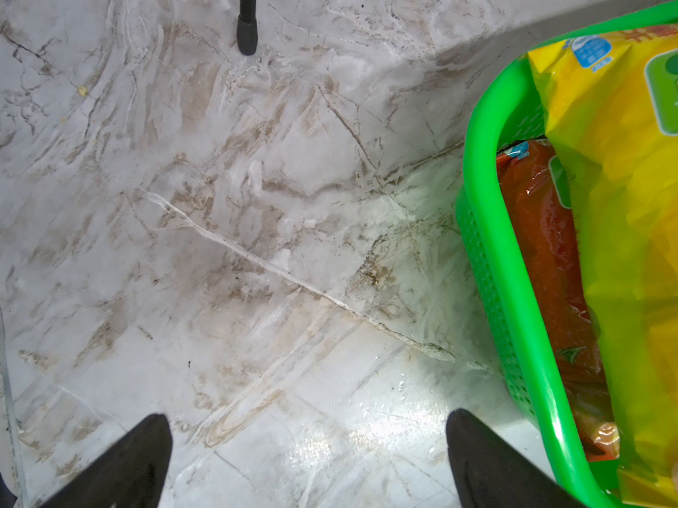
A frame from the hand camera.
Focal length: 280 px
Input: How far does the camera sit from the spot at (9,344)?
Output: About 0.211 m.
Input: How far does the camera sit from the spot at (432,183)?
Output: About 0.258 m.
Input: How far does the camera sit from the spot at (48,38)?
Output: About 0.243 m.
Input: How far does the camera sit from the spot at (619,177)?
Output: About 0.137 m.
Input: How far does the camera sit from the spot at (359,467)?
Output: About 0.226 m.
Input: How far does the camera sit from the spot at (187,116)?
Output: About 0.246 m.
